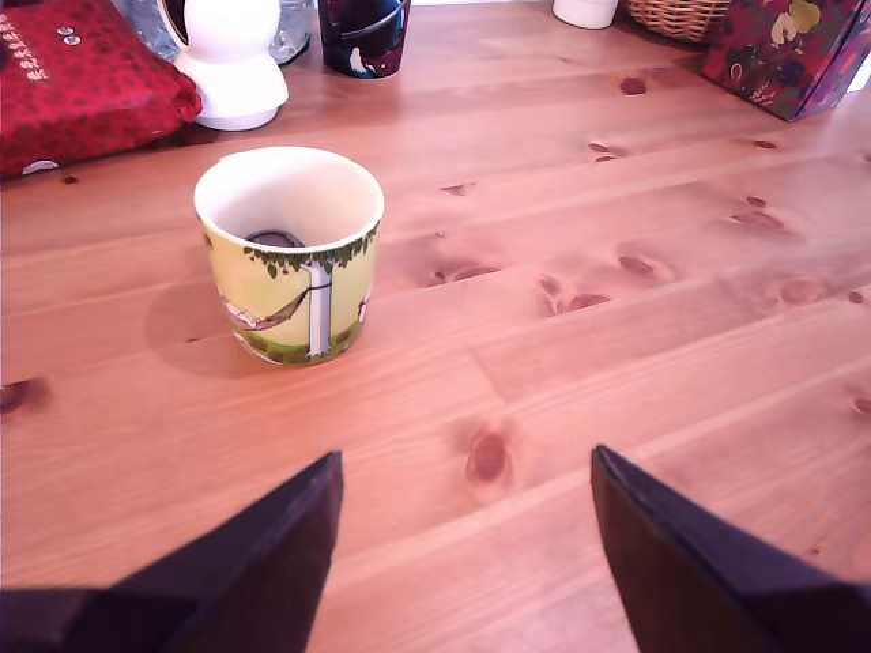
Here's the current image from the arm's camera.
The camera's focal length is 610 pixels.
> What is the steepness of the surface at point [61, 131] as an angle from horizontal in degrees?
80
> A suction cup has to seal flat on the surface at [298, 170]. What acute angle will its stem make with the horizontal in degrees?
20
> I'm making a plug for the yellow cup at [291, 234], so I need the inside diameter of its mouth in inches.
3.0
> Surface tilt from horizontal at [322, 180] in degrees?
73
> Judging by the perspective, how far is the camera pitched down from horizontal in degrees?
45
